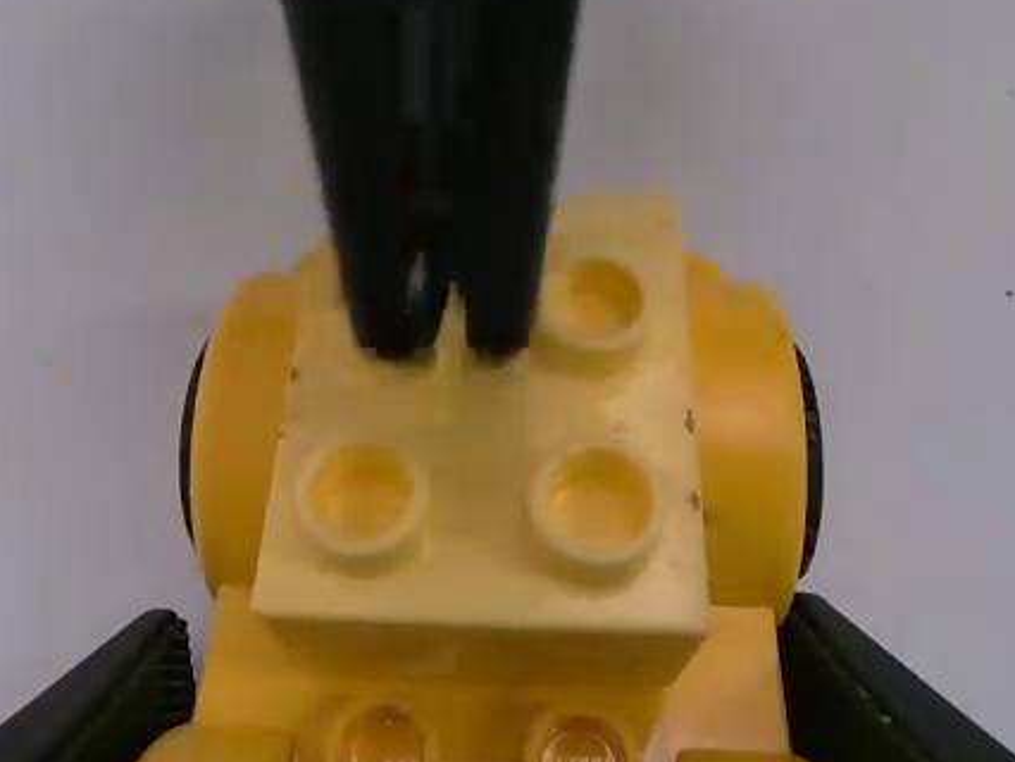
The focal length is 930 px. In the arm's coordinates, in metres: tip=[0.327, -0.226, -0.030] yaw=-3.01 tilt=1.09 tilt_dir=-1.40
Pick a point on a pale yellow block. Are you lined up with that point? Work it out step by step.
Pale yellow block: pixel (480, 536)
Going straight down, the gripper lands at: (477, 655)
Offset right in the image ≈ 0.003 m
Offset up in the image ≈ 0.000 m
Image right, in the arm's axes = (cos(yaw), sin(yaw)) = (cos(-3.01), sin(-3.01)) = (-0.991, -0.131)
Image up, in the arm's axes = (-sin(yaw), cos(yaw)) = (0.131, -0.991)
Move = offset right × image right + offset up × image up = 0.003 × (-0.991, -0.131) + 0.000 × (0.131, -0.991) = (-0.003, 0.000) m
Target = tip + move = (0.327, -0.226) + (-0.003, 0.000) = (0.324, -0.226) m
Distance to move = √((-0.003)² + 0.000²) = 0.003 m
Lined up (within 0.02 m)? 0.003 < 0.02, so yes
